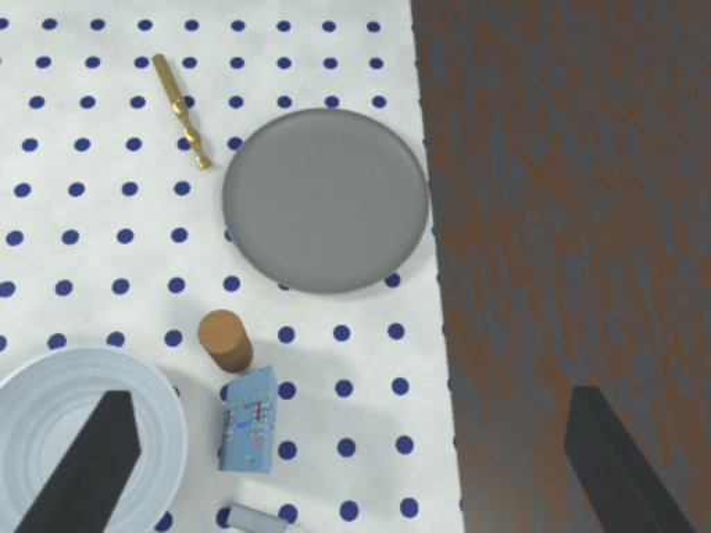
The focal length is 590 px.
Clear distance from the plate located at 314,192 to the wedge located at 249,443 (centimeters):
7.2
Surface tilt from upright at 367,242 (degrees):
90
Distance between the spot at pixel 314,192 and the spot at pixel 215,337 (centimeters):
17.0
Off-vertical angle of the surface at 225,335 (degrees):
90
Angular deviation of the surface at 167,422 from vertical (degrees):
48
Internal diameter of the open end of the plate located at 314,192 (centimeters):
16.9
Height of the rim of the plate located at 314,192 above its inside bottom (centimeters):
1.1
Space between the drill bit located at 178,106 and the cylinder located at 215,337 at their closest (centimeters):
14.5
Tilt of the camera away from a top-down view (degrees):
21
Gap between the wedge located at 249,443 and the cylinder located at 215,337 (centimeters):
0.7
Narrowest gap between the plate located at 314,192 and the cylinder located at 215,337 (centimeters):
4.7
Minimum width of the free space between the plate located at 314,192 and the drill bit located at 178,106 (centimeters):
1.5
